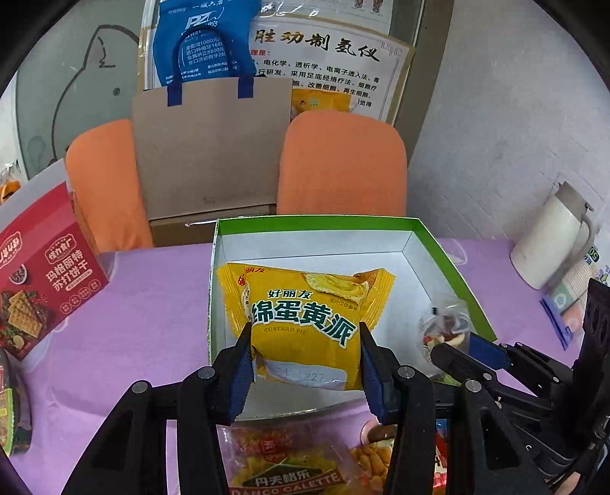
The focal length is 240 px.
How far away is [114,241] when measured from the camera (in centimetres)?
58.9

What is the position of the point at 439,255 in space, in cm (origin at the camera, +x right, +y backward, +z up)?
(17.8, -27.8, 1.7)

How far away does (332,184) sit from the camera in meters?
0.549

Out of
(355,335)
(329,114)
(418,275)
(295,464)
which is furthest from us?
(329,114)

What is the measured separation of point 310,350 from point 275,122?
0.593 metres

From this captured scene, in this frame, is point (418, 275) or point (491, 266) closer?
point (418, 275)

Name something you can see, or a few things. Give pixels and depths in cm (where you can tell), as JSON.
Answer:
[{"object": "Danco Calette packet", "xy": [289, 468], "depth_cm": 12.9}, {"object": "cardboard bag", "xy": [213, 144], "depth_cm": 50.4}, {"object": "green-rimmed white box", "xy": [316, 222], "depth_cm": 28.5}, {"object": "red cracker box", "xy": [42, 281]}, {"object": "white kettle", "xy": [553, 243]}, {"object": "yellow custard pie packet", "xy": [305, 316], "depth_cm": 10.3}]

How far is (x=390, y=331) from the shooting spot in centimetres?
25.9

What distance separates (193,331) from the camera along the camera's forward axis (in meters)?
0.225

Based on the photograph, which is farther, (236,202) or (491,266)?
(236,202)

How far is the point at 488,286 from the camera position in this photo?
1.114 feet

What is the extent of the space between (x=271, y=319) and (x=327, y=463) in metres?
0.139

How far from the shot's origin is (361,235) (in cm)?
31.4

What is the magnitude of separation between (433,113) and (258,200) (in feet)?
2.555

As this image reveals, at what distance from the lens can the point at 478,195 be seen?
0.592 metres

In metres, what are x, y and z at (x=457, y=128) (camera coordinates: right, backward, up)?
(0.540, -0.603, 0.502)

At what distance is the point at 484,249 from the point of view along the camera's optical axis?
42.0cm

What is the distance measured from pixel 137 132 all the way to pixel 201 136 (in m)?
0.183
